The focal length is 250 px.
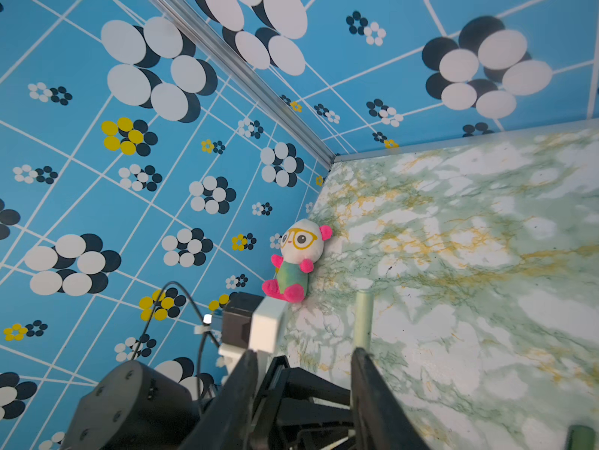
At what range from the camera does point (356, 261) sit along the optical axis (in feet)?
1.728

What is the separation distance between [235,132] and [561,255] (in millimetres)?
668

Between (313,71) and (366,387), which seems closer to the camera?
(366,387)

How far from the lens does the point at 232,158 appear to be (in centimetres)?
67.5

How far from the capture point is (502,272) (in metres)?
0.332

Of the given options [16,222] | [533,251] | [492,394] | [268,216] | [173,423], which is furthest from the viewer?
[268,216]

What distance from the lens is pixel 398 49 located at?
1.352 feet

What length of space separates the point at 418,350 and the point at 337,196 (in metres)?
0.400

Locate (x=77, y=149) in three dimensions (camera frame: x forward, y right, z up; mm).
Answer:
(504, -444, 142)

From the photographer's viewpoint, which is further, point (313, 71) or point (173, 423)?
point (313, 71)

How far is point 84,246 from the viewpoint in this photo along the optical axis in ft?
1.740

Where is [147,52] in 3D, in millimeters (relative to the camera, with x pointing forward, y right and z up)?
(541, -331, 354)

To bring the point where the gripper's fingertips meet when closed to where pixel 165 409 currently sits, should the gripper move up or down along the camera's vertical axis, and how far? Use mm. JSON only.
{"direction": "down", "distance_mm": 86}

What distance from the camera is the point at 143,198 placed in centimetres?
57.7

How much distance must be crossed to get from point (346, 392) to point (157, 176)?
1.893ft

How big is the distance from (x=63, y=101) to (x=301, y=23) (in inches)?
18.80

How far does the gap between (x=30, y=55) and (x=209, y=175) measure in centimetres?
36.0

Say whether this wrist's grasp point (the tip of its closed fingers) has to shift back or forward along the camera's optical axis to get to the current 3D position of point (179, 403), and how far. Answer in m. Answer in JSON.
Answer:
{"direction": "forward", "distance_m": 0.119}

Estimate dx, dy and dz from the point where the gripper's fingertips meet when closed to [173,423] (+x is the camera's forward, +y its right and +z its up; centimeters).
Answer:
(10.7, -10.0, -9.9)

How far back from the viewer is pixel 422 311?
38.7 centimetres

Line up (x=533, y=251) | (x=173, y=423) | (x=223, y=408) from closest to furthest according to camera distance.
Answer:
(x=223, y=408), (x=173, y=423), (x=533, y=251)

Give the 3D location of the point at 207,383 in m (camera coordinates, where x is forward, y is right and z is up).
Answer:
(0.715, -0.256, -0.415)

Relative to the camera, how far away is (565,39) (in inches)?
11.56

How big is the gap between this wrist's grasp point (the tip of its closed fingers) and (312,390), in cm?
14.9

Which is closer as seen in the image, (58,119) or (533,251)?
(533,251)

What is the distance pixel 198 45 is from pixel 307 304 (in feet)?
2.067

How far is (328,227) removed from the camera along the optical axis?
0.604 m
